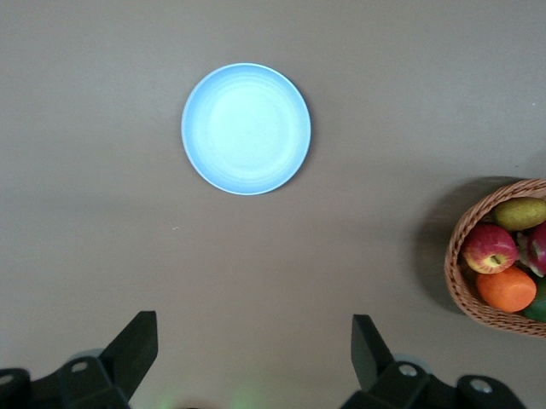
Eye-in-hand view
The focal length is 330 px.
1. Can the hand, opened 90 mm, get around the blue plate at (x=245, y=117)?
No
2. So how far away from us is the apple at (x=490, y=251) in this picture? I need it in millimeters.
467 mm
